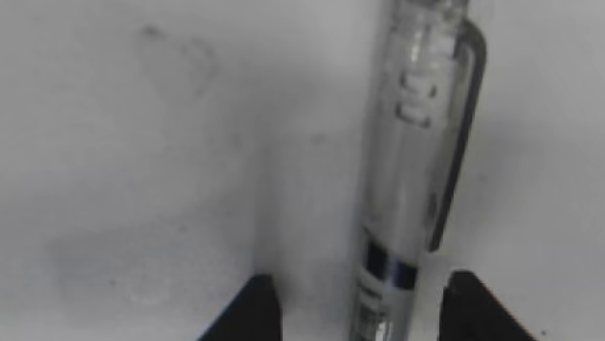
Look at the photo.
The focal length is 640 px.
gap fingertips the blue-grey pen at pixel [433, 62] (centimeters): 4.9
